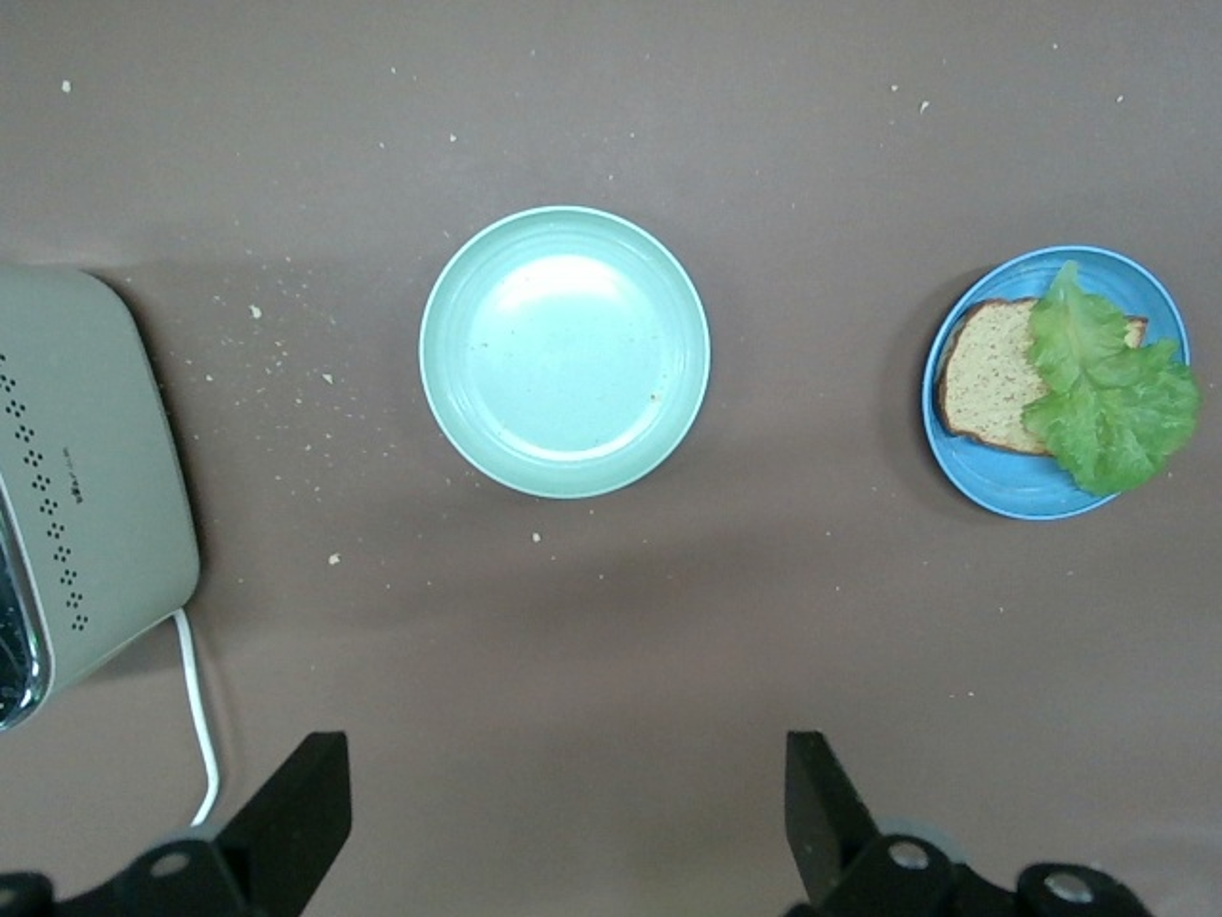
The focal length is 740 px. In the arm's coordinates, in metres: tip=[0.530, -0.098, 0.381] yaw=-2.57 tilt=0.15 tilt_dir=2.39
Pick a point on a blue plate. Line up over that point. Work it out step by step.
Blue plate: at (562, 329)
Going straight down, the gripper lands at: (583, 432)
Error right in the picture ≈ -0.012 m
Error up in the picture ≈ 0.073 m
Picture right, in the arm's axes = (cos(yaw), sin(yaw)) = (cos(-2.57), sin(-2.57)) = (-0.841, -0.541)
Picture up, in the arm's axes = (-sin(yaw), cos(yaw)) = (0.541, -0.841)
Move = error right * picture right + error up * picture up = -0.012 * (-0.841, -0.541) + 0.073 * (0.541, -0.841) = (0.050, -0.055) m
Target = tip + move = (0.530, -0.098) + (0.050, -0.055) = (0.580, -0.153) m
Distance to move = sqrt(0.050^2 + (-0.055)^2) = 0.074 m
Already lined up (within 0.02 m)? 0.074 >= 0.02, so no
